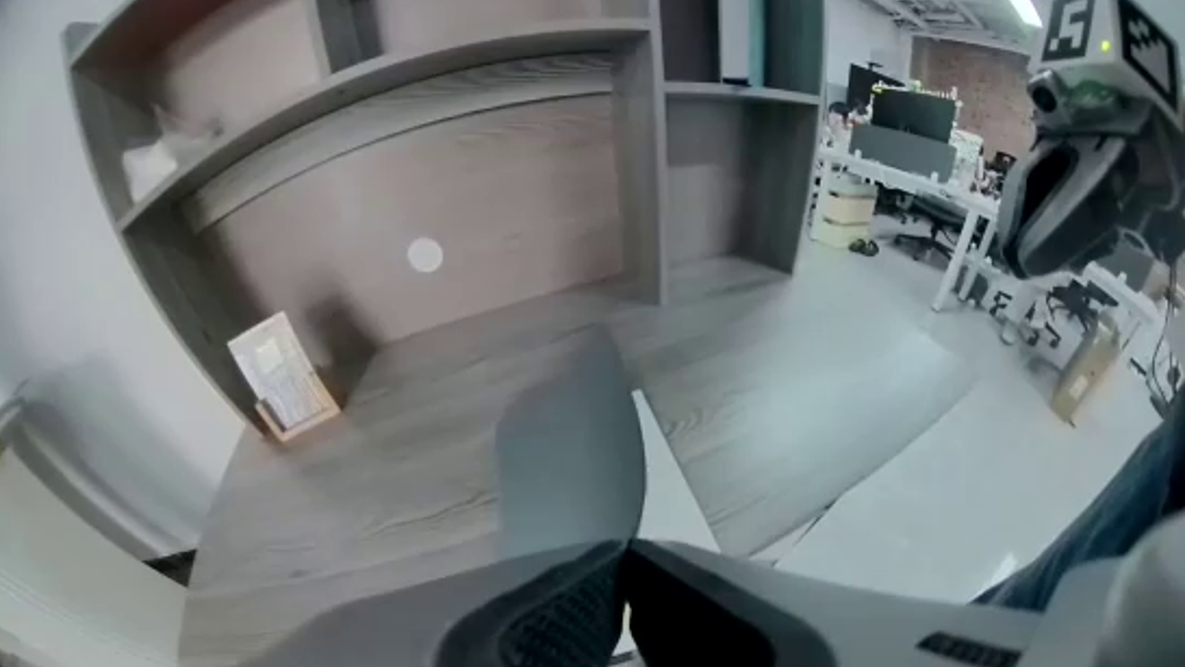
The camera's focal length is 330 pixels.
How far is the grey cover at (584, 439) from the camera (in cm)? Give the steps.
Actual span ~ 14.0 cm
Edges: (495, 449), (641, 433)
Apparent span = sqrt((641 - 495)**2 + (449 - 433)**2) = 147 px
Distance from the camera = focal length * actual span / apparent span = 330 * 14.0 / 147 = 31.4 cm
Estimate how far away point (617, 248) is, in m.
0.52
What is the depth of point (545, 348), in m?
0.41
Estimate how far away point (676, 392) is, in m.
0.34
